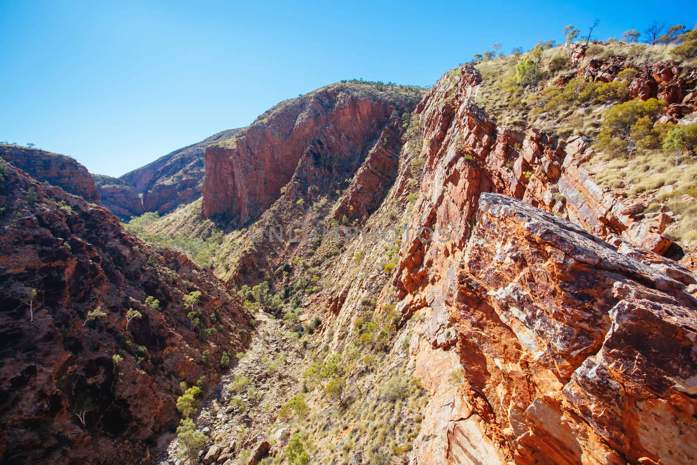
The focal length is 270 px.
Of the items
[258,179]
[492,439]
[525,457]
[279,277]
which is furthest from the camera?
[258,179]

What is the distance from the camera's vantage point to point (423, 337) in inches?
769

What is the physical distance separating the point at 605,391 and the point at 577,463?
2.32 m

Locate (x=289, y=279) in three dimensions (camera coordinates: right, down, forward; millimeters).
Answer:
(-11263, 8829, 51031)

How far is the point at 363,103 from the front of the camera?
235 feet

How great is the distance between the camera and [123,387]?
2534 cm

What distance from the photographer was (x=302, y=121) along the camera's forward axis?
75.1 meters

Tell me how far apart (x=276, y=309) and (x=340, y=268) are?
553 inches

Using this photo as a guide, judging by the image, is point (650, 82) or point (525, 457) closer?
point (525, 457)

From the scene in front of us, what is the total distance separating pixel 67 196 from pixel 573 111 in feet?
196

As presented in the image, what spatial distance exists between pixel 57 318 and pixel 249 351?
20251 millimetres

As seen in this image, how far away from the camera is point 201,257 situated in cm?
6206

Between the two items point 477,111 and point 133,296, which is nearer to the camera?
point 477,111

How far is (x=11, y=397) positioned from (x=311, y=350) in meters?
25.4

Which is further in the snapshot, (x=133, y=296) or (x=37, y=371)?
(x=133, y=296)

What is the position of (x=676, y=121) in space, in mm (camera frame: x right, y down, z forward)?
(18341, -6183, 15055)

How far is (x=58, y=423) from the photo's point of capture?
21422 millimetres

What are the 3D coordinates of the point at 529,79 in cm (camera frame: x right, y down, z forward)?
(2000, -1684, 2977)

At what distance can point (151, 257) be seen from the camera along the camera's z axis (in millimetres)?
39344

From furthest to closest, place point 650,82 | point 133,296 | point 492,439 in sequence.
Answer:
point 133,296, point 650,82, point 492,439

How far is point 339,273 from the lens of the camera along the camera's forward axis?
141 feet

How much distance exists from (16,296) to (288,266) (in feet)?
110

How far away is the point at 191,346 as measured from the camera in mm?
33094
